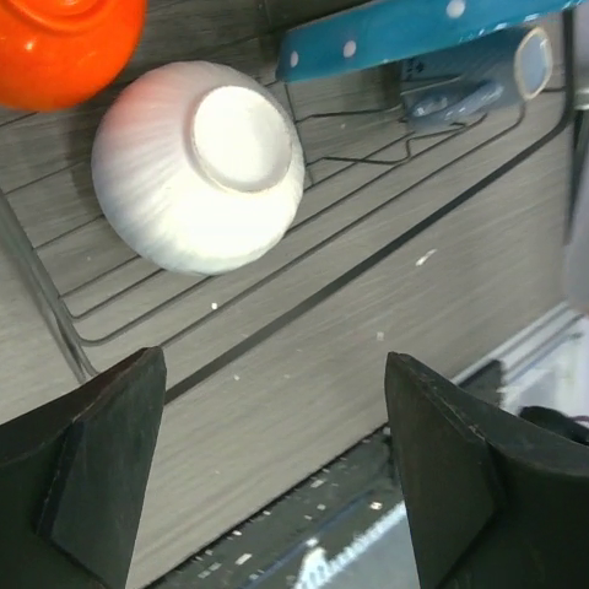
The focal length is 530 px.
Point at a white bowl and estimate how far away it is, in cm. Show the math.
Location: (196, 158)
Opposite edges: (134, 83), (263, 254)
Apparent size = √((263 - 134)² + (254 - 83)²) = 214 px
Physical size ≈ 10.7 cm
Distance from the camera = focal length × physical size / apparent size = 530 × 10.7 / 214 = 26.5 cm
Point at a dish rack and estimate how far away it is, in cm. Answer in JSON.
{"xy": [77, 295], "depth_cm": 31.6}
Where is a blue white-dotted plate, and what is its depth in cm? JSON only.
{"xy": [384, 31], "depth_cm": 23.6}
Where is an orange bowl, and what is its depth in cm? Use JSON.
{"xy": [31, 52], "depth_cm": 21.3}
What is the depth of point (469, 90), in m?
0.369
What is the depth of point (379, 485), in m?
0.547
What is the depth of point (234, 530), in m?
0.440
